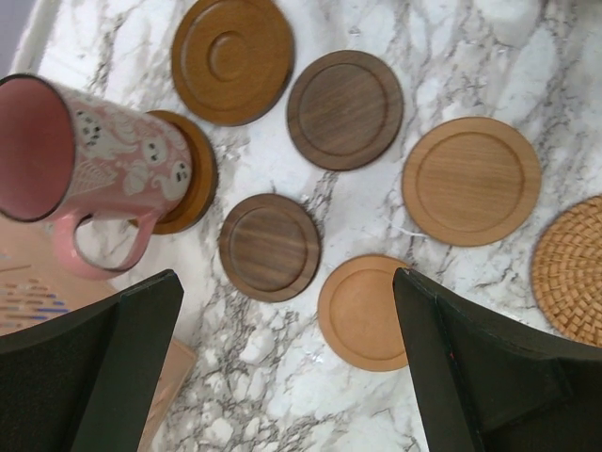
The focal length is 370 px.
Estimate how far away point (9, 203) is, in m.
0.228
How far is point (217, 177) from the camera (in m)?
0.319
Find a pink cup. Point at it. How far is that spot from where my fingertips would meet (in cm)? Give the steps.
Where the fingertips would meet: at (286, 276), depth ≈ 14.9 cm
Pink cup: at (82, 157), depth ≈ 20.6 cm
Forward = object depth - fingertip depth = 20.6 - 14.9 = 5.7 cm
Right of the fingertips ≈ -11.8 cm
Down from the fingertips ≈ -6.0 cm
Distance = √(forward² + right² + down²) = √(5.7² + (-11.8)² + (-6.0)²) = 14.4 cm
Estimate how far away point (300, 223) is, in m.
0.293
